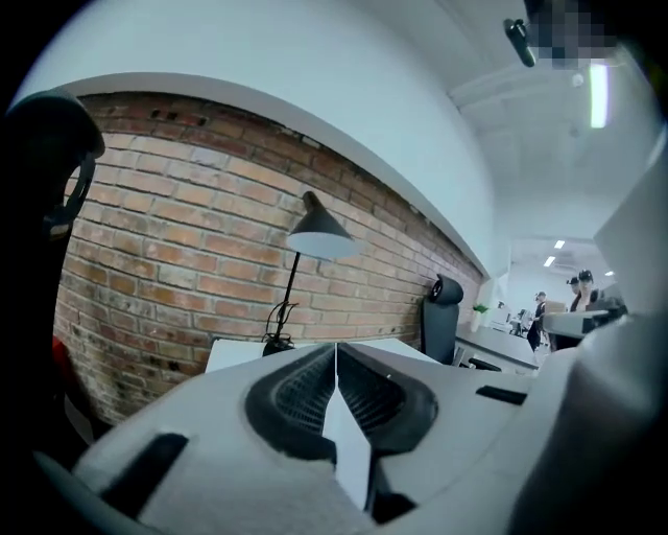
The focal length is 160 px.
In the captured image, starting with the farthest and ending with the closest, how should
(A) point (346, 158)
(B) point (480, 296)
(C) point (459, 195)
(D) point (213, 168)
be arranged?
(B) point (480, 296)
(C) point (459, 195)
(A) point (346, 158)
(D) point (213, 168)

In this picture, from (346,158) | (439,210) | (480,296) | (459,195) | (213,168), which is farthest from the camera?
(480,296)

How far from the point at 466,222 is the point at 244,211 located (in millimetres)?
1308

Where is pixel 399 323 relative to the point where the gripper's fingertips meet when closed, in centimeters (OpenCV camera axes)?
(36.1, 26.4, 73.0)

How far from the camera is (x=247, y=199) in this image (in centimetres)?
41.9

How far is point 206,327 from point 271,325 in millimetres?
211

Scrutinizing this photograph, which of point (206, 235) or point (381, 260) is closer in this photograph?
point (206, 235)

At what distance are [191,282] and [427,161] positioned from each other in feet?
3.439

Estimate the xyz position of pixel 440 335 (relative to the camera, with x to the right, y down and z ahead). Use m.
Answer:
(0.665, 0.425, 0.835)

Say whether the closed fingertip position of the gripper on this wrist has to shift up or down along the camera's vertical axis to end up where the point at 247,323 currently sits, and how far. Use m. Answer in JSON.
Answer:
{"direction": "down", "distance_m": 0.124}

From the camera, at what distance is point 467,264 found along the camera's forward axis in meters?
1.377

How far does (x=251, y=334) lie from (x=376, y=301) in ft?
1.773

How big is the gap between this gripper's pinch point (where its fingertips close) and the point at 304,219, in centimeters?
23.3

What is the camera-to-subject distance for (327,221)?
28.1 cm

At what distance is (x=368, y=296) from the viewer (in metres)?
0.695

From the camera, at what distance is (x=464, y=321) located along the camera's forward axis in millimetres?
1580

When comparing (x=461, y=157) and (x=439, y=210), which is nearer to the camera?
(x=439, y=210)

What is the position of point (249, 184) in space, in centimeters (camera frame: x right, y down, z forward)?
(-25.6, -25.4, 41.5)

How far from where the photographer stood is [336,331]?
629mm

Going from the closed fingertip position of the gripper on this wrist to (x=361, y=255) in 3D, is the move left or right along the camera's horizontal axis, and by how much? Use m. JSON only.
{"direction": "right", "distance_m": 0.105}

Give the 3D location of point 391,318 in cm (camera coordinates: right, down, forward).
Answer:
(30.7, 26.9, 79.9)

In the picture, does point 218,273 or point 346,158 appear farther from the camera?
point 346,158

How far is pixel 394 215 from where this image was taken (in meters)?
0.722

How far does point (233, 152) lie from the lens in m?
0.371

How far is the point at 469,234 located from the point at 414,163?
811 millimetres

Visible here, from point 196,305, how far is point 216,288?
3.24 inches

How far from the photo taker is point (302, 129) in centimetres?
39.9
